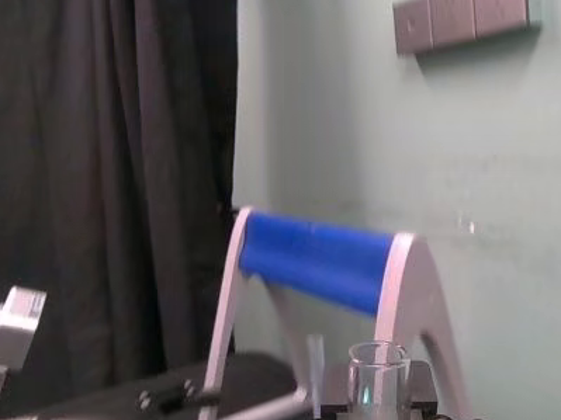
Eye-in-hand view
Query: please estimate depth for point (452, 9)
Result: Roughly 30.8 in.
Query: Compare point (149, 221) with point (468, 6): which one is closer to the camera?
Result: Point (468, 6).
Query: Find which of point (540, 173) and point (412, 99) lies farther from the camera.
Result: Point (412, 99).
Query: Judge whether point (353, 335) lies more than 110 in away from the camera. (Y/N)
Result: N.
